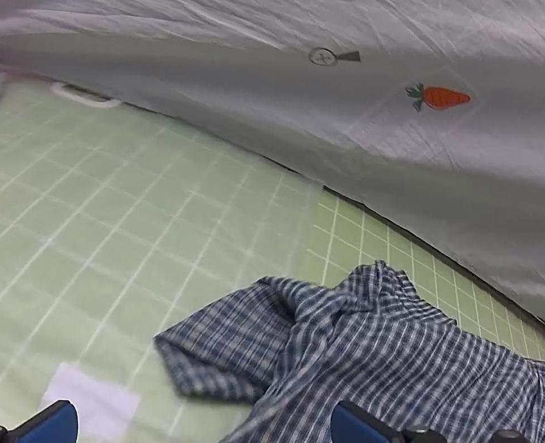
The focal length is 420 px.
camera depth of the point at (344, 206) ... 20.4 inches
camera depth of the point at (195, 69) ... 18.0 inches
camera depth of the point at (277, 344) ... 11.6 inches
